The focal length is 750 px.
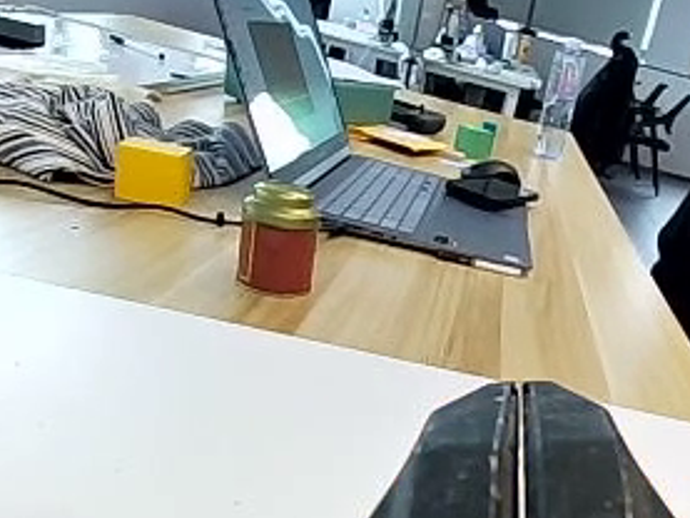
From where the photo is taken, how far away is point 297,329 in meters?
0.525

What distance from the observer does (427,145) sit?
1.287 metres

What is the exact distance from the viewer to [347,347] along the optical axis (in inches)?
20.12

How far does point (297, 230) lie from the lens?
1.847 feet

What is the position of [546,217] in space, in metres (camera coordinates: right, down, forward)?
(0.276, -0.060, 1.035)

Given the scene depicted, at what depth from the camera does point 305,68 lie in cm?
97.1

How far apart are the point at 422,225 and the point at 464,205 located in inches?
6.62

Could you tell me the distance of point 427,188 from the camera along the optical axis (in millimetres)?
1008

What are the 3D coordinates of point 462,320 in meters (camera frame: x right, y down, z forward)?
(0.091, 0.047, 0.595)

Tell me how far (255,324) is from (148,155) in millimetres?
240

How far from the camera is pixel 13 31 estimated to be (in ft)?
4.198

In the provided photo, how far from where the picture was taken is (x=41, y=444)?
1.088 ft

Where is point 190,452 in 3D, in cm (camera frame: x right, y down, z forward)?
(-6.6, 8.4, 34.1)

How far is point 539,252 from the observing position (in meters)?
0.862

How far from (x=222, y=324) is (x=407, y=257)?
0.288m

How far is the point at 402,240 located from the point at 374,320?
7.80 inches

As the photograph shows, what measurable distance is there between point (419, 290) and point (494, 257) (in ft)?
0.499

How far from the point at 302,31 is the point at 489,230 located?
34.3 centimetres
